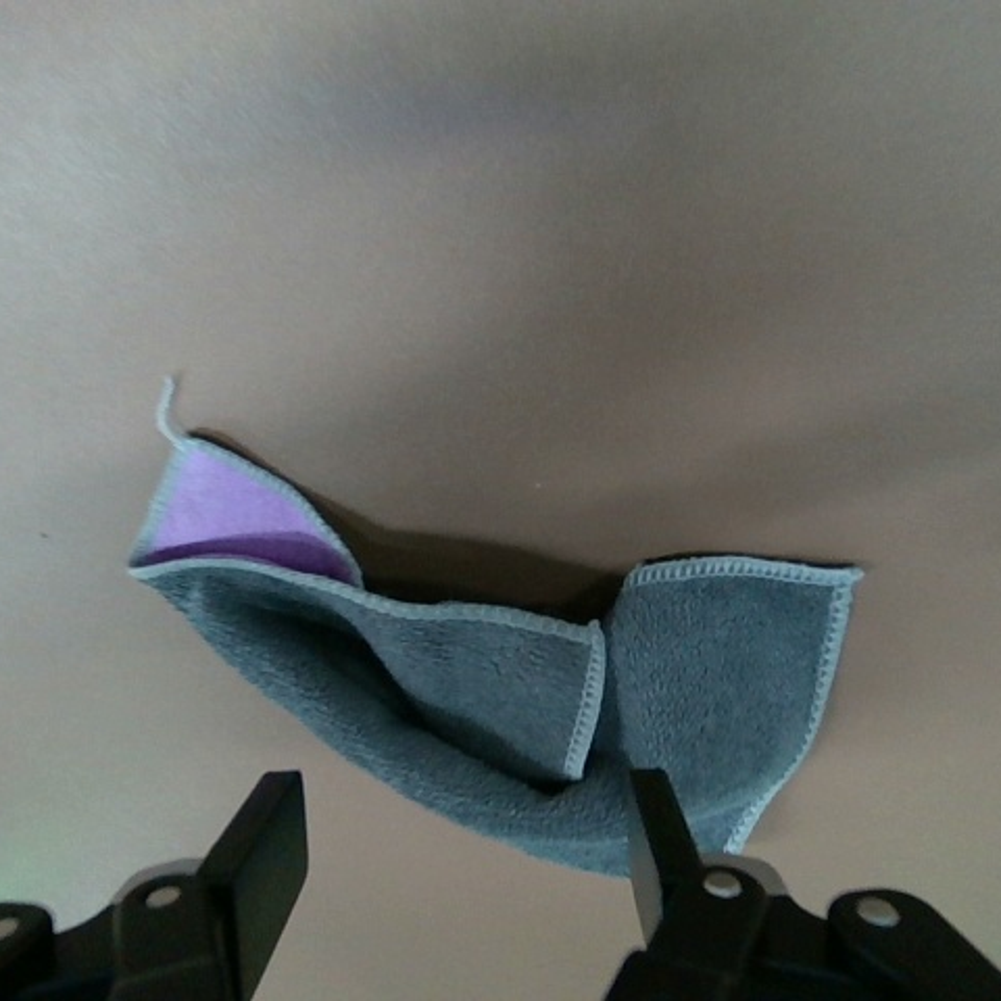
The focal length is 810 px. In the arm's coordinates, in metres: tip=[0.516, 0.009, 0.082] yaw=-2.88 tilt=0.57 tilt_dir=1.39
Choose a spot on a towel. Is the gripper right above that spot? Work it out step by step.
Towel: at (507, 718)
Spot straight below the gripper: (565, 526)
Error right in the picture ~ -0.008 m
Error up in the picture ~ -0.051 m
Picture right, in the arm's axes = (cos(yaw), sin(yaw)) = (cos(-2.88), sin(-2.88)) = (-0.966, -0.259)
Picture up, in the arm's axes = (-sin(yaw), cos(yaw)) = (0.259, -0.966)
Move = error right * picture right + error up * picture up = -0.008 * (-0.966, -0.259) + (-0.051) * (0.259, -0.966) = (-0.005, 0.051) m
Target = tip + move = (0.516, 0.009) + (-0.005, 0.051) = (0.511, 0.060) m
Length of the move = sqrt((-0.005)**2 + 0.051**2) = 0.051 m
Lined up (within 0.02 m)? 0.051 >= 0.02, so no
